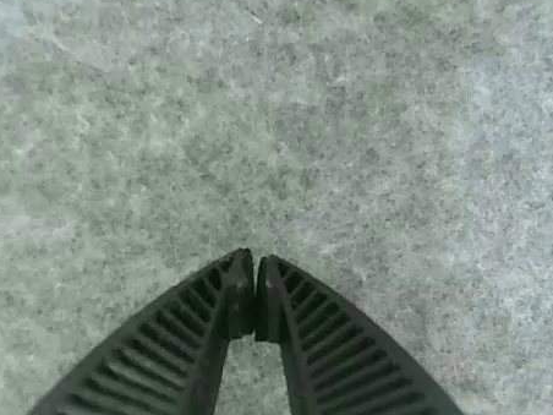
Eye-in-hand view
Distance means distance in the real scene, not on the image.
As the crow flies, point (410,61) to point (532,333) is 8.8 centimetres.
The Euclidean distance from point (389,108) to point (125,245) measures 8.4 centimetres.
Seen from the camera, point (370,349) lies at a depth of 9.8 centimetres.
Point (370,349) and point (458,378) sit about 8.0 centimetres from each other.
